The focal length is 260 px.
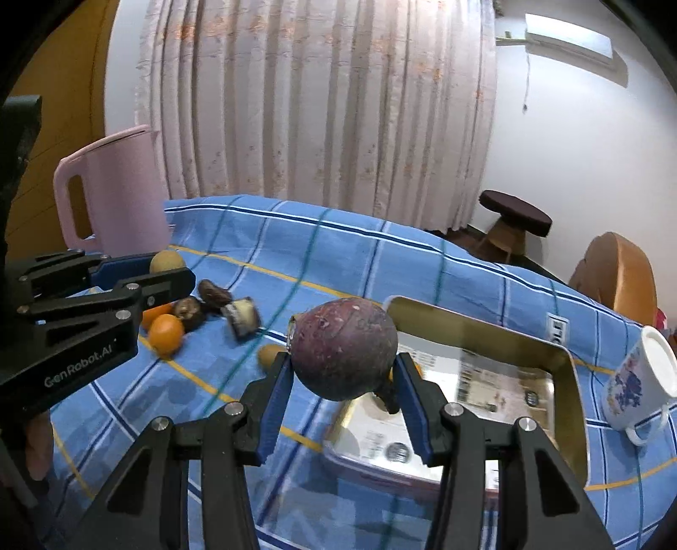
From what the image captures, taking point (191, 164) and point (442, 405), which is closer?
point (442, 405)

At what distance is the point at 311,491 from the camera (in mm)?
130

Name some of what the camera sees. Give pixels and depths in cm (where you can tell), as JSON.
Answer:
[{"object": "gold tin", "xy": [569, 368]}, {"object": "pink jug", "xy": [112, 191]}, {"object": "flowered mug", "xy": [641, 377]}, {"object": "small yellowish fruit", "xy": [271, 354]}, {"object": "much larger purple fruit", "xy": [344, 346], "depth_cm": 9.6}]

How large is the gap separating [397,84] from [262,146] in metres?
0.80

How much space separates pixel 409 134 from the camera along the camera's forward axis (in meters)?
1.28

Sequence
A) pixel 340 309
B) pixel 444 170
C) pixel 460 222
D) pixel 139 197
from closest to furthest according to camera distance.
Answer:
pixel 340 309, pixel 139 197, pixel 444 170, pixel 460 222

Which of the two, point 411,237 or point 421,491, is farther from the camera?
point 411,237

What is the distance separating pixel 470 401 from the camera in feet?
0.62

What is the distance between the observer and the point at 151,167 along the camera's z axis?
0.28 meters

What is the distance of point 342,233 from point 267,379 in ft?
0.77

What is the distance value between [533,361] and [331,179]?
1192 mm

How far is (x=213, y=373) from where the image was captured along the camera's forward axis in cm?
19.6

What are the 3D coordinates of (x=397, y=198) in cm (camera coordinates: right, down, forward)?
(34.3, -57.8, 151.1)

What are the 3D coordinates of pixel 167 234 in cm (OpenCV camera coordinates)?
(-29.5, -9.7, 36.0)

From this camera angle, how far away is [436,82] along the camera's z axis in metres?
1.14

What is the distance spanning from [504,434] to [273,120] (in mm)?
1148

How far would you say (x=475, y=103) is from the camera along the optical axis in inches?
55.29

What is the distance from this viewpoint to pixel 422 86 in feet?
3.67
